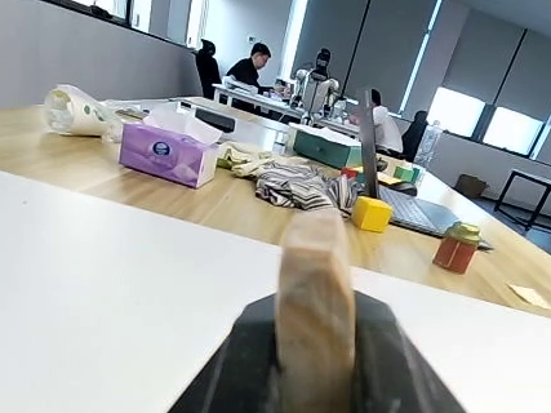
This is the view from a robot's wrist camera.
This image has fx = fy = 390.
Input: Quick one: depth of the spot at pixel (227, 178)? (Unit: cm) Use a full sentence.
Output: The range from the camera to the spot at pixel (227, 178) is 70.3 centimetres.
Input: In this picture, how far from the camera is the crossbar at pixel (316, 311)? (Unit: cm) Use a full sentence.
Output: The distance from the camera to the crossbar at pixel (316, 311) is 5.7 centimetres.
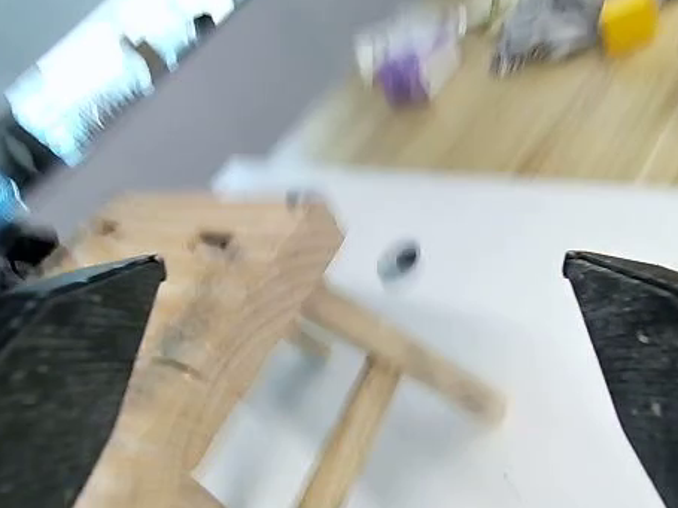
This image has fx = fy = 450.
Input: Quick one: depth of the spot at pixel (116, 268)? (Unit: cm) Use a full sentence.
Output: The range from the camera to the spot at pixel (116, 268) is 8.8 centimetres.
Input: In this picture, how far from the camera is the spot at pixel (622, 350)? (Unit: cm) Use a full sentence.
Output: The distance from the camera to the spot at pixel (622, 350) is 7.8 centimetres.
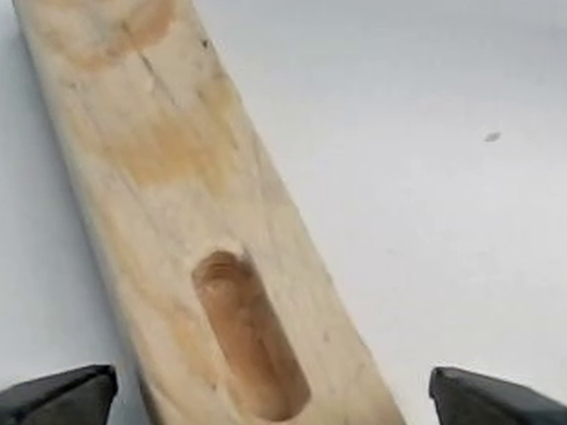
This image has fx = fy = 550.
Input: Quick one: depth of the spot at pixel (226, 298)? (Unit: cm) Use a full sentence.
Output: The range from the camera to the spot at pixel (226, 298) is 10.5 centimetres.
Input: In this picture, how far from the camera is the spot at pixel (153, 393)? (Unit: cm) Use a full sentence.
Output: The distance from the camera to the spot at pixel (153, 393) is 8.8 centimetres.
